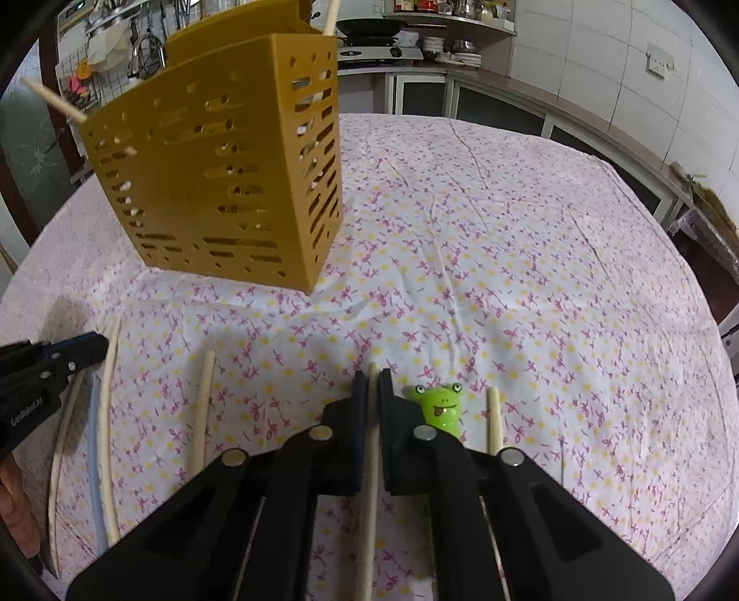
How far is the green frog-headed utensil near 439,407 from me, looking through this camera? No need to be exact.
around 4 in
Depth estimate for the point at 363,245, please. No need to be exact.
around 7 in
Kindly provide the distance between the point at 363,245 and the green frog-headed utensil near 439,407. No need to be exact.
around 4 in
The point at 411,163 is further than the point at 305,455 by how much? No need to be exact.
around 7 in
Is the point at 428,475 less than 2 in out from the lens? (yes/no)
no
Tell me which of the point at 584,157 and the point at 405,469 sits nearer to the lens.
the point at 405,469
